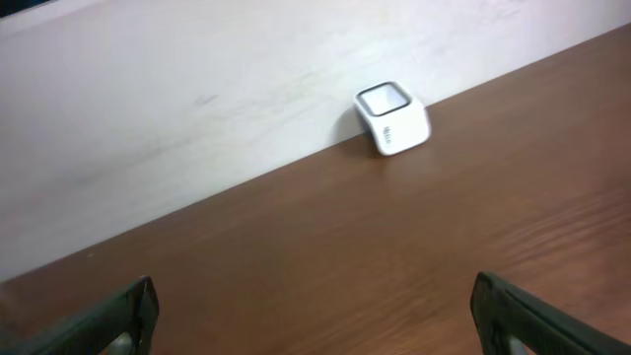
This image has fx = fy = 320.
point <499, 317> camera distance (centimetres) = 8.1
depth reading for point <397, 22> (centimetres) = 58.6
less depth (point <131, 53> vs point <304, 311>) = point <304, 311>
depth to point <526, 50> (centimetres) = 66.8
